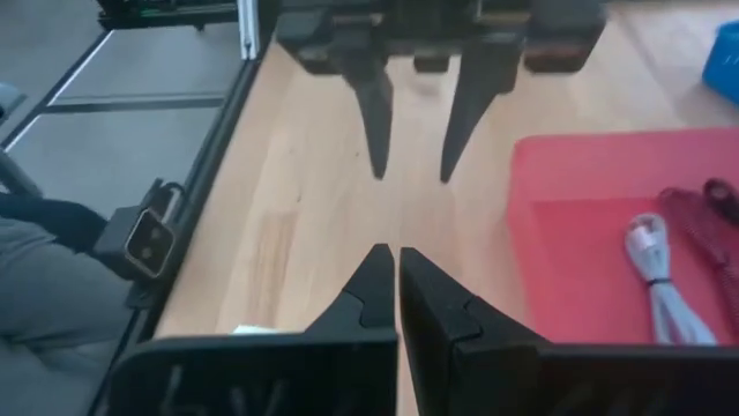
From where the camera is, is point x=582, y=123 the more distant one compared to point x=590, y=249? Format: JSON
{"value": true}
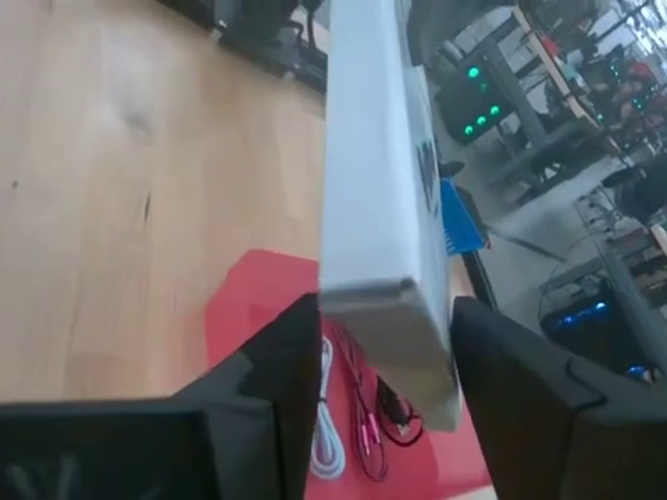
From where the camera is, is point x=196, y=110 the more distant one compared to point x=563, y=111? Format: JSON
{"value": false}
